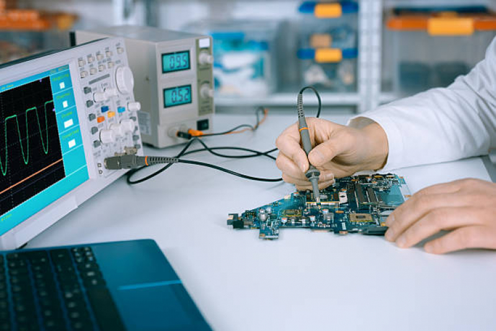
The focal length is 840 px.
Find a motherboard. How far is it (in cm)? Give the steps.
Location: (333, 208)
Endpoints: (228, 225), (408, 195)
Apparent size = sqrt((408 - 228)^2 + (225 - 195)^2) = 182 px
True size ≈ 24.0 cm
Distance = focal length * true size / apparent size = 840 * 24.0 / 182 = 110.8 cm
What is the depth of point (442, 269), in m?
0.984
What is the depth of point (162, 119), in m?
1.389
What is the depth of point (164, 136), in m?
1.400
